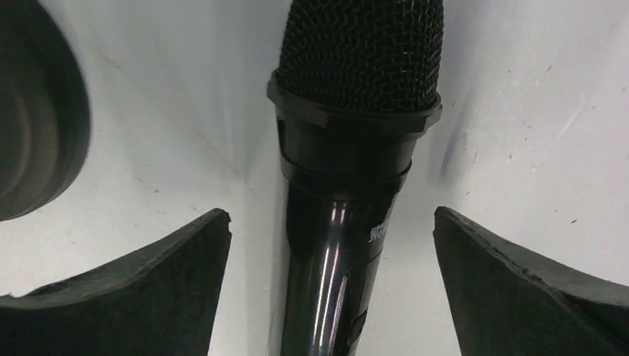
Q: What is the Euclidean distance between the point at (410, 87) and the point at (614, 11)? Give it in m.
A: Straight line: 0.084 m.
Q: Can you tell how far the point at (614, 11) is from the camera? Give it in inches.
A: Depth: 4.8 in.
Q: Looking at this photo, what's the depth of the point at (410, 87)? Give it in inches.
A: Roughly 3.9 in from the viewpoint.
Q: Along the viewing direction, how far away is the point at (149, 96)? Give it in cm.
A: It's about 14.8 cm away.
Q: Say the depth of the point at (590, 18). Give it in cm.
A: It's roughly 12.3 cm from the lens.
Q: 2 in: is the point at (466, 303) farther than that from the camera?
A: yes
